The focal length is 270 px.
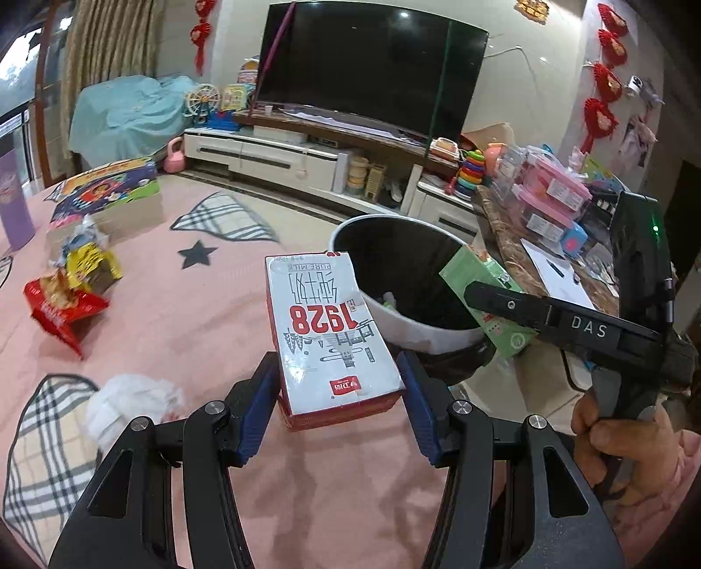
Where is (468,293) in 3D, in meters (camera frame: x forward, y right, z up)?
(0.167, 0.088, -0.003)

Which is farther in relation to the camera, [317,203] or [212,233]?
[317,203]

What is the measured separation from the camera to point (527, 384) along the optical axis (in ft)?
2.087

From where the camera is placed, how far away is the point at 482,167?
1004mm

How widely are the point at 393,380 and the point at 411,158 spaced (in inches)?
49.61

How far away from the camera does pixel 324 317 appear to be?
0.116 metres

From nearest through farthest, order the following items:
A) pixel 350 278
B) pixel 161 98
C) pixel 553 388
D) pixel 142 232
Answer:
pixel 350 278 < pixel 142 232 < pixel 553 388 < pixel 161 98

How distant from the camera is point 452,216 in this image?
3.789ft

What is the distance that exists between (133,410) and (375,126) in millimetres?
1473

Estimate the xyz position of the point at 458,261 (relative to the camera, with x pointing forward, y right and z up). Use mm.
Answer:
(179, 86, 19)

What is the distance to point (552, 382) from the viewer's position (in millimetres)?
533

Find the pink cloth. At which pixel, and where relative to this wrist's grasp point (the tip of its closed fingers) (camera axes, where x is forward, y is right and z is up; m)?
(197, 315), offset (0.082, -0.121, 0.011)

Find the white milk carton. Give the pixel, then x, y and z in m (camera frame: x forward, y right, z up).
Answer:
(329,337), at (0.110, -0.003, -0.020)

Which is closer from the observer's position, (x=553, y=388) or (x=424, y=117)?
(x=553, y=388)

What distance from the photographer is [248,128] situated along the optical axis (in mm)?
1375

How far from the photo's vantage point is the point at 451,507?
4.0cm

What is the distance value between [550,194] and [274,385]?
0.737 meters

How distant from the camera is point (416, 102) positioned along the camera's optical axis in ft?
3.441

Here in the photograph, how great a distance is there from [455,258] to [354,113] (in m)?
1.385
